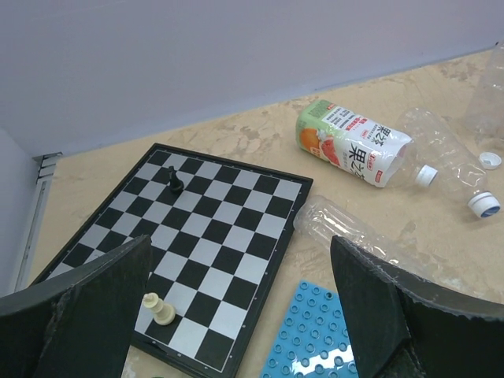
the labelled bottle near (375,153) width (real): 88 millimetres
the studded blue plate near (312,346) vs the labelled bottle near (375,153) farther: the labelled bottle
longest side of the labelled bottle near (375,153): 226 millimetres
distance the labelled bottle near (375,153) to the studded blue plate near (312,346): 276 millimetres
